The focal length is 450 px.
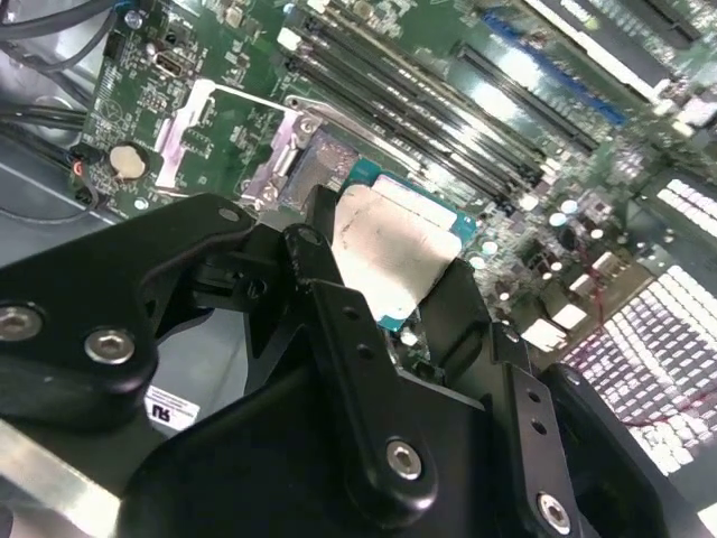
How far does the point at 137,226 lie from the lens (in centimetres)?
8.8

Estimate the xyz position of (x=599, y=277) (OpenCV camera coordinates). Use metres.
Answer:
(0.145, 0.007, 0.263)

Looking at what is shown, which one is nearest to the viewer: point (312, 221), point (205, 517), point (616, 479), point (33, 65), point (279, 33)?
point (205, 517)

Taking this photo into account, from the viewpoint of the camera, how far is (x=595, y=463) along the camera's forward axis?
97 millimetres

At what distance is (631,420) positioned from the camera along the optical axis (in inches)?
8.13

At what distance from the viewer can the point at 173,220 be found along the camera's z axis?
0.315ft

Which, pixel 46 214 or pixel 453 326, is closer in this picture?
pixel 453 326

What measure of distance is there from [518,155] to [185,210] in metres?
0.196

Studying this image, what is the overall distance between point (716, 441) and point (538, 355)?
12.0 cm

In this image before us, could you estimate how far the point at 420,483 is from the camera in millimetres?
62

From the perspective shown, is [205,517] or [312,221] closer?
[205,517]

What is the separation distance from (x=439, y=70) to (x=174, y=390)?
0.206 m

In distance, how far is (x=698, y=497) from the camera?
163mm

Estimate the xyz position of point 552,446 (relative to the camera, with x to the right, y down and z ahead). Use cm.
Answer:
(3.7, 3.4, 8.3)

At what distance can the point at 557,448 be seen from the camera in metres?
0.083

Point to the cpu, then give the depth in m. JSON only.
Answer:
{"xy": [392, 252], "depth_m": 0.149}

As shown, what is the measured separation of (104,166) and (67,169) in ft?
0.121

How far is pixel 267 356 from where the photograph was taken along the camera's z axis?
3.94 inches
